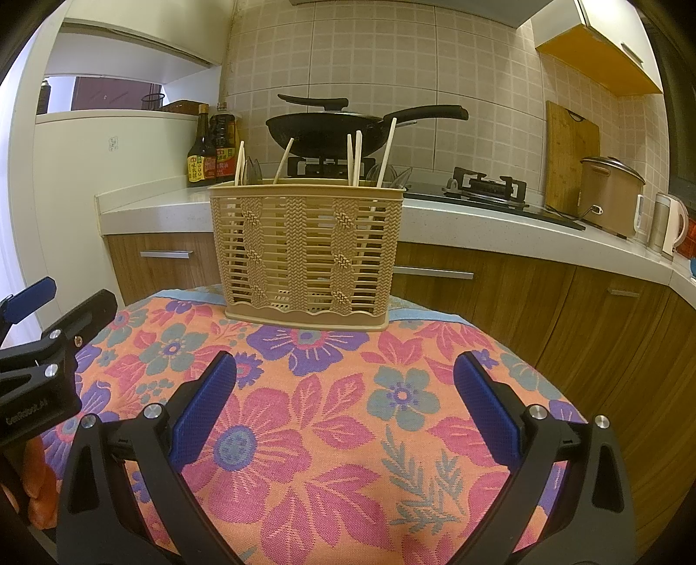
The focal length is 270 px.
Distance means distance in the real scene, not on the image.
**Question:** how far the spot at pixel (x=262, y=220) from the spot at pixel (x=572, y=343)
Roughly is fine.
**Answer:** 64 cm or so.

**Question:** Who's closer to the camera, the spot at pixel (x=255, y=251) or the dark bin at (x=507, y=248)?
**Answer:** I don't see a dark bin.

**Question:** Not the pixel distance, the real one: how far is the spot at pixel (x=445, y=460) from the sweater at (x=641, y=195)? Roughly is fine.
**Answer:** I can't tell, because I don't see any sweater.

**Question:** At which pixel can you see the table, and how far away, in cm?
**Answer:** (x=341, y=456), 15 cm

